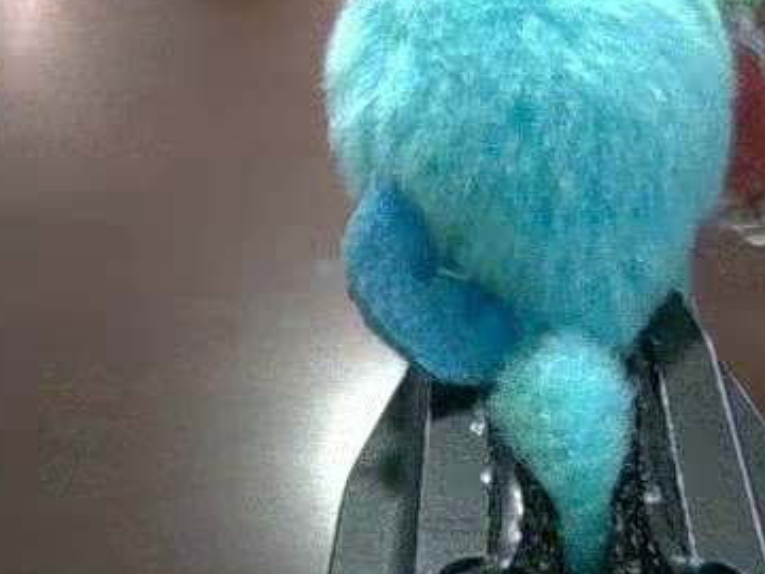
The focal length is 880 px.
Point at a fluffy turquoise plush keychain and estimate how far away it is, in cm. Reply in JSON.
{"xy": [528, 79], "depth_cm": 7.4}
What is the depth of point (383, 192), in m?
0.078
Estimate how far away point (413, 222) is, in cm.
7.7
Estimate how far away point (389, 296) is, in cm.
7.5
